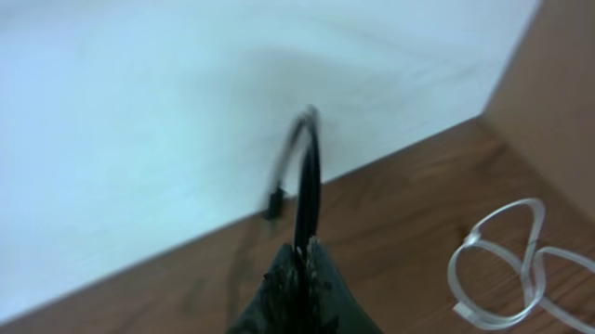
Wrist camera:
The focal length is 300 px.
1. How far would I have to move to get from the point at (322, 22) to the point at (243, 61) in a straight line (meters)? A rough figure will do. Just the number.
0.08
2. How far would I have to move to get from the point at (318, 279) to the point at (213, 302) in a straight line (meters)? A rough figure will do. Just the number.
0.41
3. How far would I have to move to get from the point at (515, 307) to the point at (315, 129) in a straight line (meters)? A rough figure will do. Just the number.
0.33
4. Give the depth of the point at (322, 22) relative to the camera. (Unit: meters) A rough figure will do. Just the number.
0.28
